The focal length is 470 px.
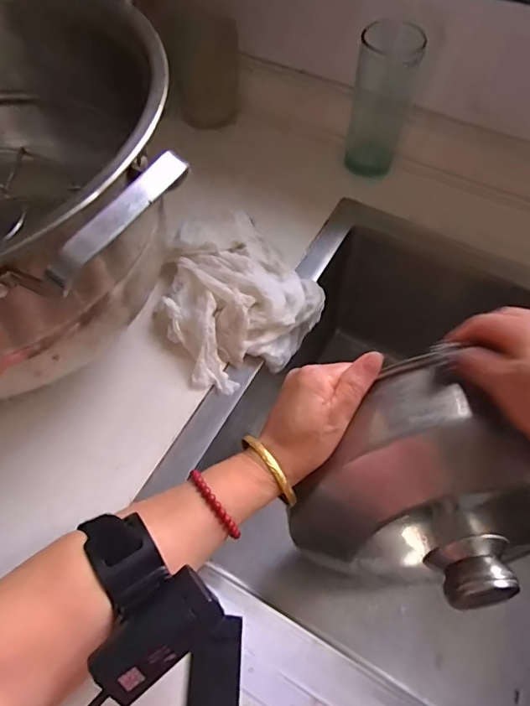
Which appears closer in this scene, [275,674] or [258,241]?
[275,674]

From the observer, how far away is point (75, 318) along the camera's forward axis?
29.9 centimetres

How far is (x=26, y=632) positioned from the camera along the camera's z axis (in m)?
0.25

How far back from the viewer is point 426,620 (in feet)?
1.59

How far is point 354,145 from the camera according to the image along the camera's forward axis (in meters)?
0.52

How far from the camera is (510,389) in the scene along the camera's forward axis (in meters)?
0.27

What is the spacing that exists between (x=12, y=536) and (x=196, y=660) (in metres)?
0.16

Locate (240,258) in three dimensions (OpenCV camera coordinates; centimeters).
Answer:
(-2.3, -8.8, 43.9)

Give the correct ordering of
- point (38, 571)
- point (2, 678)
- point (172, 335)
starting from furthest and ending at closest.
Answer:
point (172, 335), point (38, 571), point (2, 678)

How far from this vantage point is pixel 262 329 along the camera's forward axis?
0.41 meters

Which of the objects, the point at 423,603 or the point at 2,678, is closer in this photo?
the point at 2,678

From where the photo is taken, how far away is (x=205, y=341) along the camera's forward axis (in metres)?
0.40

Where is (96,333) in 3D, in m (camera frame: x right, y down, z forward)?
(-0.116, -0.014, 0.326)

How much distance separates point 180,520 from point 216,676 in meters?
0.10

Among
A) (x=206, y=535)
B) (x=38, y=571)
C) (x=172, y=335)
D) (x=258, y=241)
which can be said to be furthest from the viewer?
(x=258, y=241)

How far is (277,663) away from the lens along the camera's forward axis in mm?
302

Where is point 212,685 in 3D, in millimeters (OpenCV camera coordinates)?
(-32, 206, 293)

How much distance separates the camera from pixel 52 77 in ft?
1.40

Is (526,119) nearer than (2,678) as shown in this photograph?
No

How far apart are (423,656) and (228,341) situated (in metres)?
0.38

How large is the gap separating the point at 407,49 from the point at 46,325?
0.41 metres

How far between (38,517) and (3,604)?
0.347 feet

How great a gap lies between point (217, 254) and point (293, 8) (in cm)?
39.2
